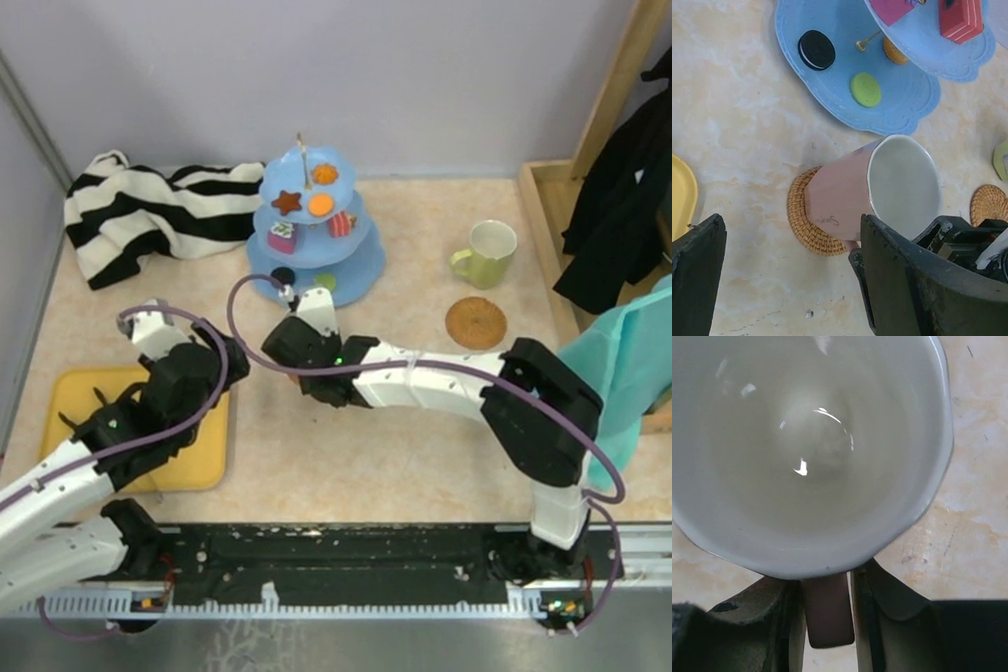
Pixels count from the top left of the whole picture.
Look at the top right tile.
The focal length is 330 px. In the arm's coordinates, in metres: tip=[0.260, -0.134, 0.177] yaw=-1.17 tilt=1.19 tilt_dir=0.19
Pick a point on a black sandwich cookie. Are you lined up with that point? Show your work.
Black sandwich cookie: pixel (817, 50)
Spot straight below the gripper: (706, 245)
Gap right in the image ≈ 0.104 m
Gap up in the image ≈ 0.224 m
Image right, in the arm's axes = (cos(yaw), sin(yaw)) = (cos(-1.17), sin(-1.17)) = (0.390, -0.921)
Image up, in the arm's axes = (-sin(yaw), cos(yaw)) = (0.921, 0.390)
Move = gap right × image right + gap up × image up = 0.104 × (0.390, -0.921) + 0.224 × (0.921, 0.390) = (0.247, -0.008) m
New position = tip + move = (0.260, -0.134) + (0.247, -0.008) = (0.507, -0.142) m
Length of the move = √(0.247² + (-0.008)²) = 0.247 m
Lined up (within 0.02 m)? 0.247 ≥ 0.02, so no
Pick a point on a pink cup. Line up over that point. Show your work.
Pink cup: pixel (841, 200)
Spot straight below the gripper: (706, 245)
Gap right in the image ≈ 0.084 m
Gap up in the image ≈ 0.034 m
Image right, in the arm's axes = (cos(yaw), sin(yaw)) = (cos(-1.17), sin(-1.17)) = (0.390, -0.921)
Image up, in the arm's axes = (-sin(yaw), cos(yaw)) = (0.921, 0.390)
Move = gap right × image right + gap up × image up = 0.084 × (0.390, -0.921) + 0.034 × (0.921, 0.390) = (0.064, -0.064) m
New position = tip + move = (0.260, -0.134) + (0.064, -0.064) = (0.324, -0.198) m
Length of the move = √(0.064² + (-0.064)²) = 0.091 m
Lined up before moving (within 0.02 m)? 0.091 ≥ 0.02, so no
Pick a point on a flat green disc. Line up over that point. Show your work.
Flat green disc: pixel (865, 90)
Spot straight below the gripper: (706, 245)
Gap right in the image ≈ 0.176 m
Gap up in the image ≈ 0.196 m
Image right, in the arm's axes = (cos(yaw), sin(yaw)) = (cos(-1.17), sin(-1.17)) = (0.390, -0.921)
Image up, in the arm's axes = (-sin(yaw), cos(yaw)) = (0.921, 0.390)
Move = gap right × image right + gap up × image up = 0.176 × (0.390, -0.921) + 0.196 × (0.921, 0.390) = (0.249, -0.086) m
New position = tip + move = (0.260, -0.134) + (0.249, -0.086) = (0.509, -0.220) m
Length of the move = √(0.249² + (-0.086)²) = 0.263 m
Lined up before moving (within 0.02 m)? 0.263 ≥ 0.02, so no
